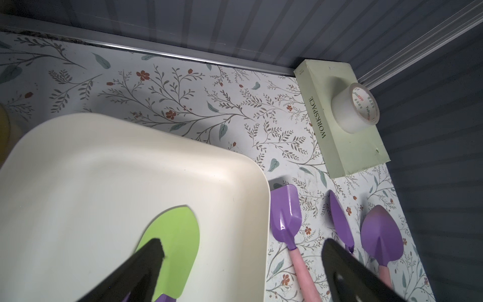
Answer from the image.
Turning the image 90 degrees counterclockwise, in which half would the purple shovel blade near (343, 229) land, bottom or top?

Top

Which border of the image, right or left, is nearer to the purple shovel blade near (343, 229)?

Right

